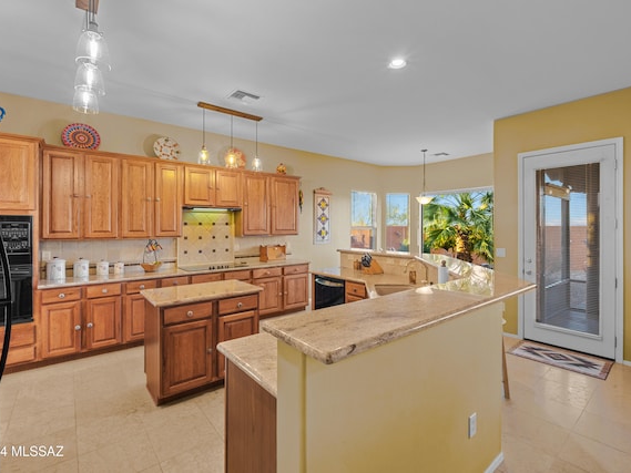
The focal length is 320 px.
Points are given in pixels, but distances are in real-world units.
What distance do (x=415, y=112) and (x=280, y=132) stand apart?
6.43 feet

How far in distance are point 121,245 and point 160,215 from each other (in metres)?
0.63

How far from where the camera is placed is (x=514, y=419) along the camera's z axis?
237 centimetres

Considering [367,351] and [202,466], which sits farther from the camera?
[202,466]

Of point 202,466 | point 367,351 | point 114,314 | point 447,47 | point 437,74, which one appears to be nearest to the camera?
point 367,351

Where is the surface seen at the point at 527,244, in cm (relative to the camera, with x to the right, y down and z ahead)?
(260, 9, 389)

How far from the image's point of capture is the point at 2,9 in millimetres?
2184

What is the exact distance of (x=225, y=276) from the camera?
4.43m

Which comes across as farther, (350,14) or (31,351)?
(31,351)

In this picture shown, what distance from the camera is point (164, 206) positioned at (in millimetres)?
4204

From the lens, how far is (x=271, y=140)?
5241 mm

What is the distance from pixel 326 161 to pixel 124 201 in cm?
363

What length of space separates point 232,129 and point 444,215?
4449 mm

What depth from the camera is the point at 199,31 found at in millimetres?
2390

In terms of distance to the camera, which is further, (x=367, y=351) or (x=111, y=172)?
(x=111, y=172)

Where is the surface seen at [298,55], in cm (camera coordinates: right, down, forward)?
(-14, -152, 270)

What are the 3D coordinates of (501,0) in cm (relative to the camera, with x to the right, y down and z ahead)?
(118, -149, 200)

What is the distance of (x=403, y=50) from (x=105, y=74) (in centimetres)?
271

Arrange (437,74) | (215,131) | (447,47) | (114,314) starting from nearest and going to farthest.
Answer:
(447,47)
(437,74)
(114,314)
(215,131)

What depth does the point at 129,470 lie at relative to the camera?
76.3 inches

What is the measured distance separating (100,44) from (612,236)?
4694 millimetres

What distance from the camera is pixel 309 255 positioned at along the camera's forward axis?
238 inches

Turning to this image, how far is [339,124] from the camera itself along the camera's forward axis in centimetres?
445
